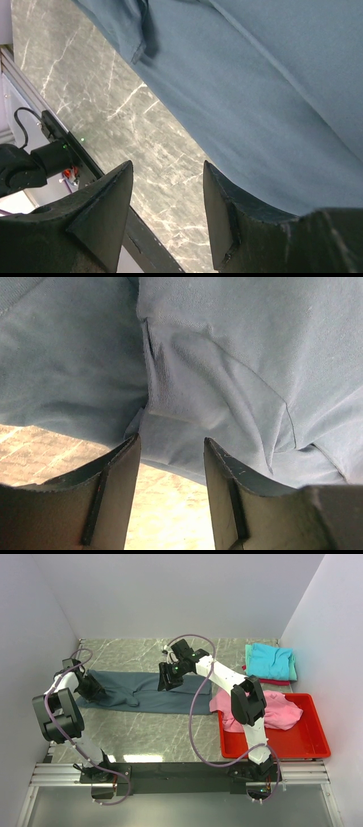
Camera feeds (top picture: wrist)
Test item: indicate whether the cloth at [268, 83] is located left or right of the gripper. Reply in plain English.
Right.
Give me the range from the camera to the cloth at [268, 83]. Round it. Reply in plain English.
Somewhere near 20 centimetres.
